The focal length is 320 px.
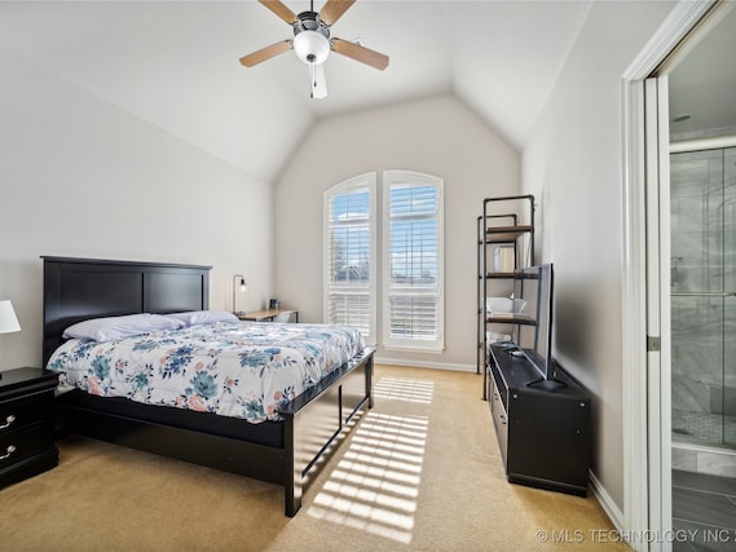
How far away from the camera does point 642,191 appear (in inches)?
60.6

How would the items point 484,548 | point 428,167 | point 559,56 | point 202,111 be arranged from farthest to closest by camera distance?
point 428,167 → point 202,111 → point 559,56 → point 484,548

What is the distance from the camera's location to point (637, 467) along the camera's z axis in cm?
153

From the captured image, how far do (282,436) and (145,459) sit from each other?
1.20 meters

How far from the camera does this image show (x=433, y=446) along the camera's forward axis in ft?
8.02

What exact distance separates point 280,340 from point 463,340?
2.84 m

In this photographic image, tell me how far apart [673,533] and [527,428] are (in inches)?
27.0

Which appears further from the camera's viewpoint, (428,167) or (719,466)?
(428,167)

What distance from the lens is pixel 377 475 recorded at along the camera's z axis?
2088mm

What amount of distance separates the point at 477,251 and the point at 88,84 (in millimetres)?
4258

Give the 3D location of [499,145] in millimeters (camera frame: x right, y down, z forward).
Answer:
(1713, -1703, 4296)

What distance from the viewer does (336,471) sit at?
6.95 feet

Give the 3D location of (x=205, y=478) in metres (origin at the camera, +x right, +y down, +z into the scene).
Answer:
(-1.02, 1.27, 1.99)

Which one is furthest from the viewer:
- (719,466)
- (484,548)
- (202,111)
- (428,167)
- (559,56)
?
(428,167)

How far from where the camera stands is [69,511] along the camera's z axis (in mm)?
1691

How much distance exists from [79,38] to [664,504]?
4.67m

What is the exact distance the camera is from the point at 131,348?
215cm

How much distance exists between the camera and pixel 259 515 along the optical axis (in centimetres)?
170

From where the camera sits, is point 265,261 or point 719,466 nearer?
point 719,466

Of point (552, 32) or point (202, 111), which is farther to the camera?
point (202, 111)

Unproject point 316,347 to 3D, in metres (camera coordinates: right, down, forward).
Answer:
(-0.37, 0.50, 2.29)

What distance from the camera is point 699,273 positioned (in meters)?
2.23

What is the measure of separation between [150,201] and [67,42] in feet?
4.54
